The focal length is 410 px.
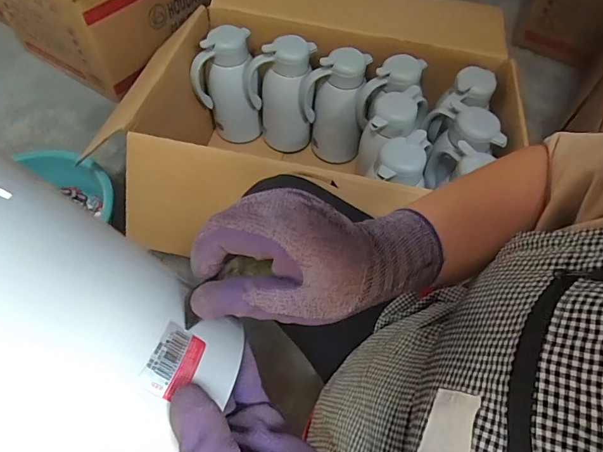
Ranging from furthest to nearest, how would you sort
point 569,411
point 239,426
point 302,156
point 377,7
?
point 302,156 > point 377,7 > point 239,426 > point 569,411

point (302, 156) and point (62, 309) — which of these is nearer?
point (62, 309)

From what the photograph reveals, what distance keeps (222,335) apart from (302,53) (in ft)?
2.630

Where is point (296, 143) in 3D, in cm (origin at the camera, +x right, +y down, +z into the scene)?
(-1.2, -22.4, 109.4)

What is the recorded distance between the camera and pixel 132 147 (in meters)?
0.727

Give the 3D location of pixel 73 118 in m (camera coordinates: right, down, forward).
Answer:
(-0.663, -0.314, 1.197)

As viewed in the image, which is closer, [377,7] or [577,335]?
[577,335]

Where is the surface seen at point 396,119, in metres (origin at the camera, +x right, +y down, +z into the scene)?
(0.192, -0.217, 0.811)

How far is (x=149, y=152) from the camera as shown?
706 mm

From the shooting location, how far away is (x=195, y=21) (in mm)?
901

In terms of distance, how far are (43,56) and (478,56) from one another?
4.144 feet

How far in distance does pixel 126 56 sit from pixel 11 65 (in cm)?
55.0

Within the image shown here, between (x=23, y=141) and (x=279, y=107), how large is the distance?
741 mm

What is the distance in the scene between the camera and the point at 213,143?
1128 mm

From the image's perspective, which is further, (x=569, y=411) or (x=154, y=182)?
(x=154, y=182)

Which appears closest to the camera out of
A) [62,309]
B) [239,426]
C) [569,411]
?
[569,411]

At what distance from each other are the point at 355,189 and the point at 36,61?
135.4 cm

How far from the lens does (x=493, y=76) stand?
90.3 centimetres

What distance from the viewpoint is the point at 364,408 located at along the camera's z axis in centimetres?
35.5

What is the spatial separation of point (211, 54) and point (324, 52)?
29.3cm

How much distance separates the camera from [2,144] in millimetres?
1155

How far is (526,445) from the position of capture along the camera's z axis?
0.183 metres

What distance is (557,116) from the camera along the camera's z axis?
4.330 feet
